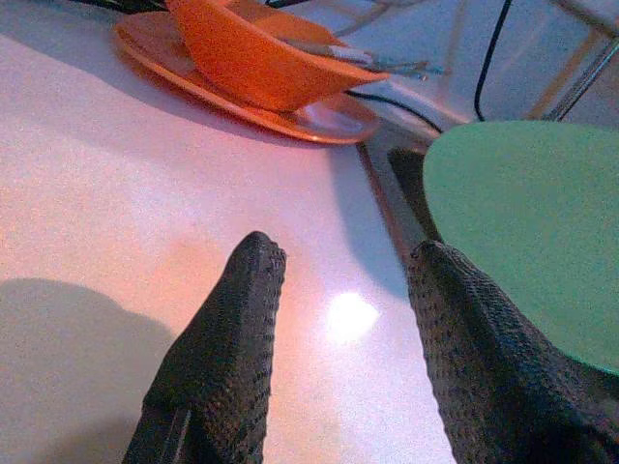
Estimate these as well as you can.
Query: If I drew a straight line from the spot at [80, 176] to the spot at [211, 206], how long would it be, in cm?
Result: approx 5 centimetres
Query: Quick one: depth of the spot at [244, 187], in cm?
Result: It's about 21 centimetres away.
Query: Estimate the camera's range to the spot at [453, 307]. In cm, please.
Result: Around 7 centimetres.
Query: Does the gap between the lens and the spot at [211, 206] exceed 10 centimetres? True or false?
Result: True
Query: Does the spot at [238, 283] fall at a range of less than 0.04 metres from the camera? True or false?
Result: False
